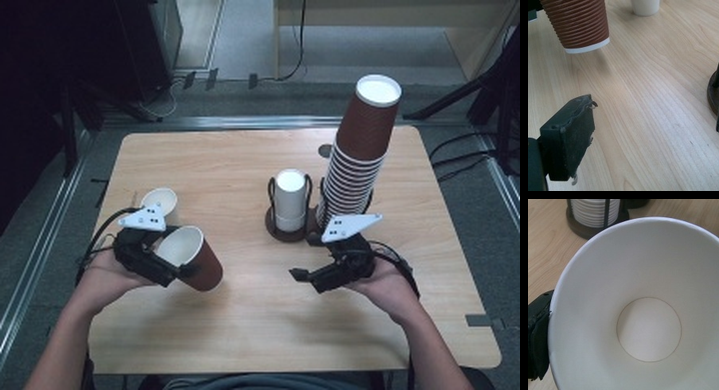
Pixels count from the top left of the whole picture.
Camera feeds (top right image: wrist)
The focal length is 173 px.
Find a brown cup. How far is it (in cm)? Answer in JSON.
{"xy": [578, 24], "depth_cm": 19.2}
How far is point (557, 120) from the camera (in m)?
0.07
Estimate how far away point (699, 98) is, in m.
0.22
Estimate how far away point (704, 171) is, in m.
0.17
